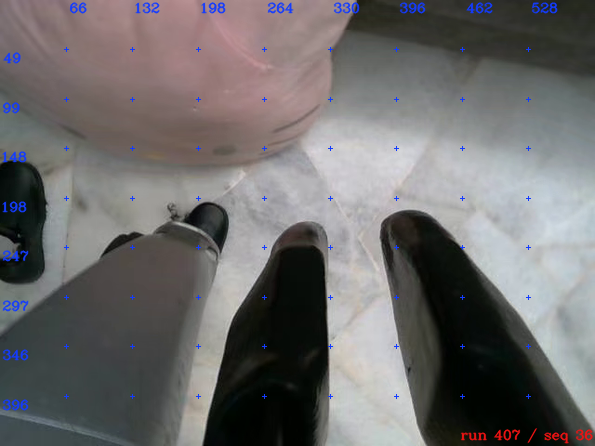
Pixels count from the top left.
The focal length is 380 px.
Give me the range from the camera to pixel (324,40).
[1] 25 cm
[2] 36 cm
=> 2
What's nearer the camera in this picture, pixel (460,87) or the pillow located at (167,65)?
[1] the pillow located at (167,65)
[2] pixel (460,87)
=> 1
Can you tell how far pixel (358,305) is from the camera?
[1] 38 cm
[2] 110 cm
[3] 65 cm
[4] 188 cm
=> 3
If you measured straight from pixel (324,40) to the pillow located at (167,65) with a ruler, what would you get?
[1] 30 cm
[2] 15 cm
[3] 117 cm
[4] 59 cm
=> 2
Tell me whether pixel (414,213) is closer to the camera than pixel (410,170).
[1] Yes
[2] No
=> 1
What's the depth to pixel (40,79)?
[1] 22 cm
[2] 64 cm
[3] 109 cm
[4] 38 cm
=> 4
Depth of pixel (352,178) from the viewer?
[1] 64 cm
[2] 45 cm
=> 1
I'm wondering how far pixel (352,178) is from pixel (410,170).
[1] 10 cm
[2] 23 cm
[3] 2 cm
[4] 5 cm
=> 1
